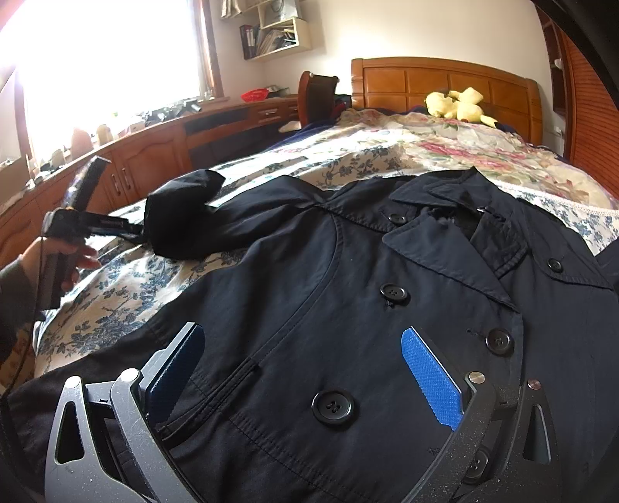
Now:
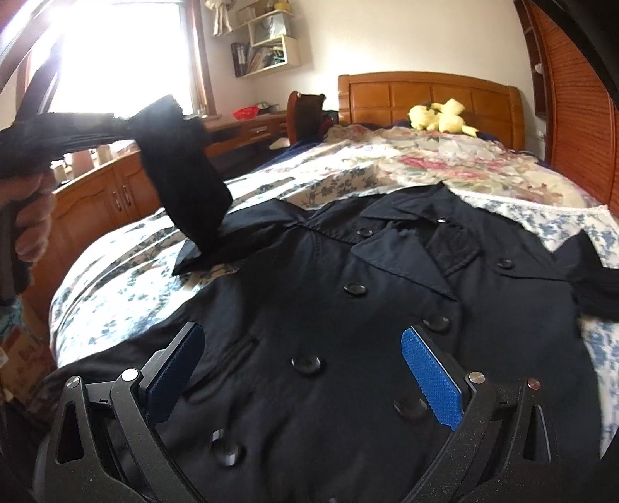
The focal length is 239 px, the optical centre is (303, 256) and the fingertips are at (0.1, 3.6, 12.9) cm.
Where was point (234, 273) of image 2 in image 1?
[234, 266]
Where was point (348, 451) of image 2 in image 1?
out of view
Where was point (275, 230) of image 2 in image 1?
[286, 212]
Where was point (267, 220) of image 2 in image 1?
[277, 199]
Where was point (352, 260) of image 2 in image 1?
[385, 253]
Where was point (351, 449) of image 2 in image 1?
out of view
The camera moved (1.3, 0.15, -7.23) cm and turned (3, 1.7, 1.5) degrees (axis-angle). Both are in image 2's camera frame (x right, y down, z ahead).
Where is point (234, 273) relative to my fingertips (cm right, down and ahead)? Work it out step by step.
Match in image 1: (234, 266)
Lens distortion: small
Corrected for the turn = (234, 266) rotated by (-3, -1.7, -1.5) degrees = (226, 281)
Disparity in x = 226 - 234 = -8 px, too small to triangulate
Depth by eye ≈ 28.1 cm
Right of the camera ≈ -8.4 cm
Down from the camera ≈ 2.1 cm
Offset = (right, down, depth) - fingertips = (-8.4, 2.1, 28.1) - (0.1, 3.6, 12.9) = (-8.5, -1.5, 15.2) cm
Between the fingers? no
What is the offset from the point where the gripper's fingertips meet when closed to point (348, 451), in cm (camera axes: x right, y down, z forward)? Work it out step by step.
Match in image 1: out of view, so can't triangulate
Depth by eye ≈ 11.1 cm
Right of the camera ≈ 2.8 cm
Down from the camera ≈ 12.3 cm
Offset = (right, down, depth) - fingertips = (2.8, 12.3, 11.1) - (0.1, 3.6, 12.9) = (2.7, 8.7, -1.8) cm
Between the fingers? no
